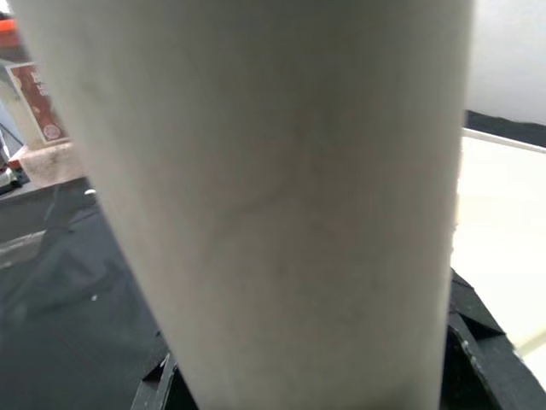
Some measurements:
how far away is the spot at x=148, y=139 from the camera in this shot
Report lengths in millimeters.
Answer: 42 millimeters.
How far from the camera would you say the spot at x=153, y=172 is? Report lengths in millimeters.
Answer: 44 millimeters.
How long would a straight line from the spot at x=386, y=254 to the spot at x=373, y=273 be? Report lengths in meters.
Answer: 0.003 meters.
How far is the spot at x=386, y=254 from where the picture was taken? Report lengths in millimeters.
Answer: 50 millimeters.
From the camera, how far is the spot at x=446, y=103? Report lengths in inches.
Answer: 1.8 inches.
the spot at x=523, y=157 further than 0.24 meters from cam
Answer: Yep.
